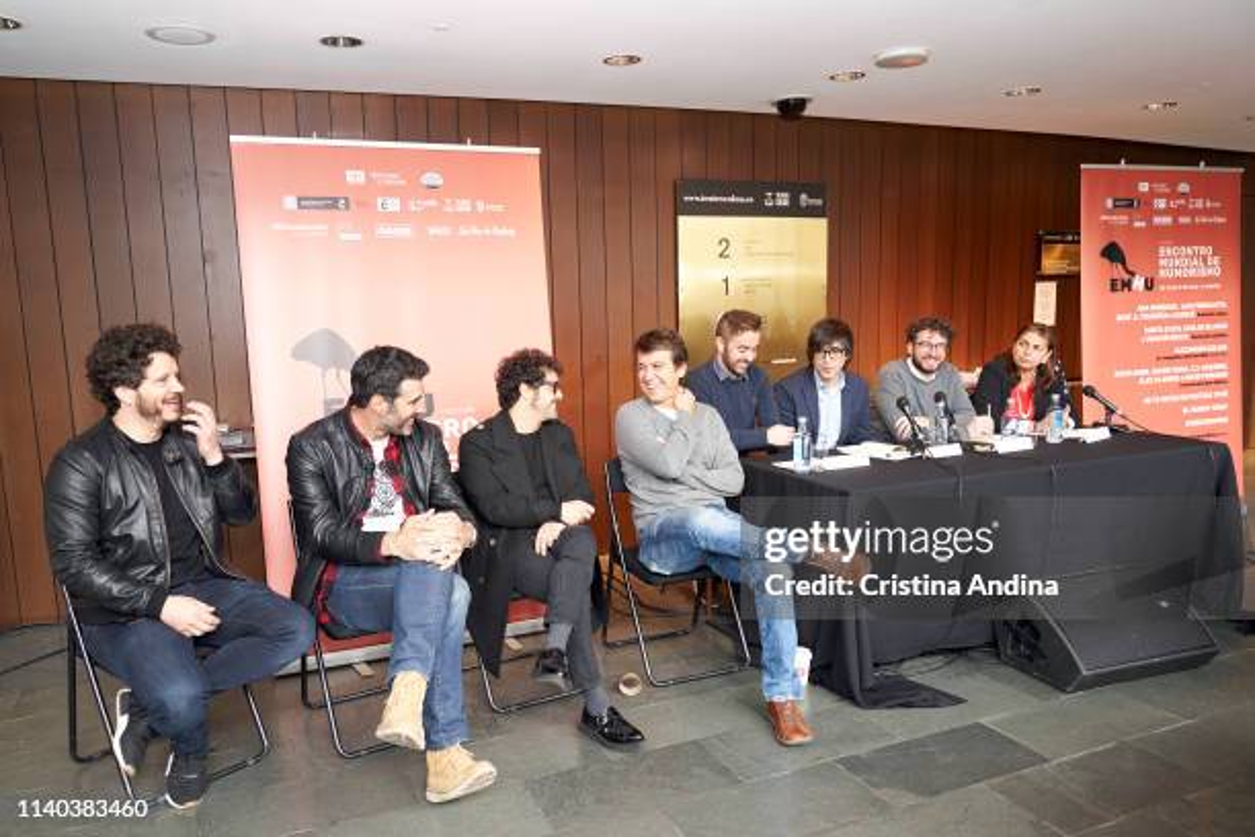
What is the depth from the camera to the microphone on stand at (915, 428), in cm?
353.1
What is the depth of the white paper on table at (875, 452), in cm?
353.9
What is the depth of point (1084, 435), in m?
3.820
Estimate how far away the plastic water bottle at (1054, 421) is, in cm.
373.2
